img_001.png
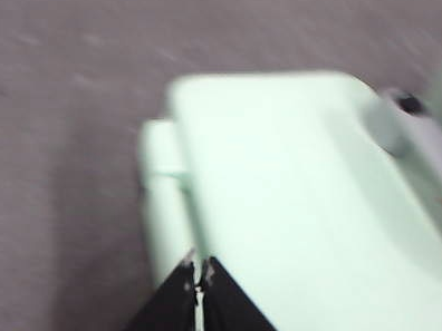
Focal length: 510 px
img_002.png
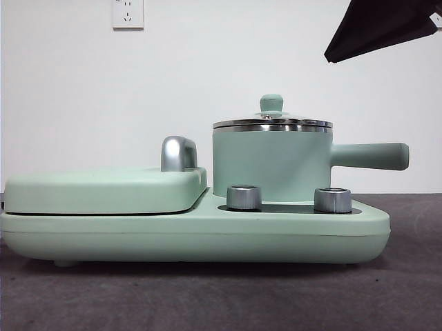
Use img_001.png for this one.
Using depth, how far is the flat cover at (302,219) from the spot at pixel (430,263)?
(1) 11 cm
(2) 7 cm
(2)
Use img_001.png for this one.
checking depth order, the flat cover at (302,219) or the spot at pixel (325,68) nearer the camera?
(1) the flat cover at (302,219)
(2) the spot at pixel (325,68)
(1)
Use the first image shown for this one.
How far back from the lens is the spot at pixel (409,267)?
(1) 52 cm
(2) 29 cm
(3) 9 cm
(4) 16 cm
(2)
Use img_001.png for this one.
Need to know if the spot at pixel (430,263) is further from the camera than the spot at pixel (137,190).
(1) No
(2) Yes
(1)
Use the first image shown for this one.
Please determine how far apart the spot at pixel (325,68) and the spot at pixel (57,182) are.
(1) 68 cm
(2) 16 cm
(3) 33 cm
(3)
